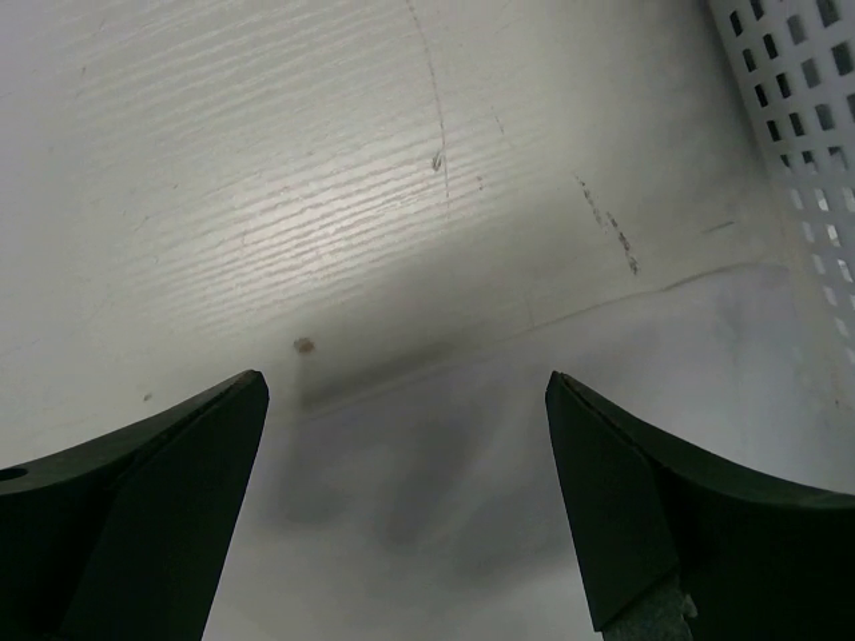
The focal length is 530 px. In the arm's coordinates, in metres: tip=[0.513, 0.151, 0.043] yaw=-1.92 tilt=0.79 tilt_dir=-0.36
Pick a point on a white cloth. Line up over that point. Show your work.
White cloth: at (441, 534)
Spot straight below the gripper: (408, 370)
Gap right in the image ≈ 0.012 m
Gap up in the image ≈ -0.059 m
Image right, in the arm's axes = (cos(yaw), sin(yaw)) = (cos(-1.92), sin(-1.92)) = (-0.342, -0.940)
Image up, in the arm's axes = (-sin(yaw), cos(yaw)) = (0.940, -0.342)
Move = gap right × image right + gap up × image up = 0.012 × (-0.342, -0.940) + (-0.059) × (0.940, -0.342) = (-0.060, 0.009) m
Goal = tip + move = (0.513, 0.151) + (-0.060, 0.009) = (0.453, 0.160) m
Length of the move = √((-0.060)² + 0.009²) = 0.061 m
Lined up before the move (within 0.02 m)? 0.061 ≥ 0.02, so no
